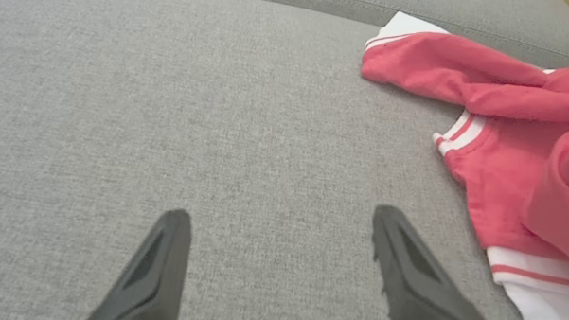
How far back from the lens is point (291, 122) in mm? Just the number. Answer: 260
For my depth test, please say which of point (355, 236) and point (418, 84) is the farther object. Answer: point (418, 84)
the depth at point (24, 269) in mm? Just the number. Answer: 165
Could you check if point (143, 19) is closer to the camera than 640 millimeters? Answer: yes
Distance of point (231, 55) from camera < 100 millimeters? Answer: no
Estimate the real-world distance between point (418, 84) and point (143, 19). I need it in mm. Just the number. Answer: 190
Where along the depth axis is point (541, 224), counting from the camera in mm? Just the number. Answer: 198
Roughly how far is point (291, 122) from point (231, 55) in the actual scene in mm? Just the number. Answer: 74
